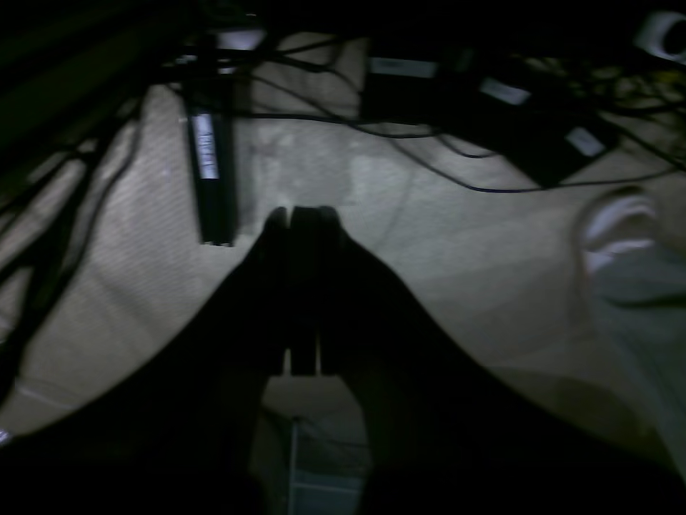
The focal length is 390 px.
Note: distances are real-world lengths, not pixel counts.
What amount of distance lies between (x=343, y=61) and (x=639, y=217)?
50.4 centimetres

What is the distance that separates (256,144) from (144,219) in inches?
10.16

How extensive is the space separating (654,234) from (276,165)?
1.981 feet

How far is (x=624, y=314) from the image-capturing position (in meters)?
0.634

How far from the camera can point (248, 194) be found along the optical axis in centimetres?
61.4

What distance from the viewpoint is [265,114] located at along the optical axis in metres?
0.531

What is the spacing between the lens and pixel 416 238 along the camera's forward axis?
2.135 ft

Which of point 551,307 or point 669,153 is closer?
point 669,153

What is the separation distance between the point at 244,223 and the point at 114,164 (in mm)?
214

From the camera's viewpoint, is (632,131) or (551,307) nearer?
(632,131)

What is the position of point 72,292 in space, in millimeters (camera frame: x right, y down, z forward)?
(-552, 72, 784)

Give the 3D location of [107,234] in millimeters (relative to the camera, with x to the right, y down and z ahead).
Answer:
(-419, -41, 687)

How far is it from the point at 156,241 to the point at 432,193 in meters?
0.489

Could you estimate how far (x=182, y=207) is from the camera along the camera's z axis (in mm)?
651

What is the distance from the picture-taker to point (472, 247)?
658mm

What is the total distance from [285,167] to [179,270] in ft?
1.064

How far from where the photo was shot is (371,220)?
632mm

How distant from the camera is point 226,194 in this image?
0.615 meters

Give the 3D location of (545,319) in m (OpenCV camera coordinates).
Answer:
(0.392, 0.120, 0.767)

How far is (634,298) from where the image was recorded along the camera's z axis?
632 mm
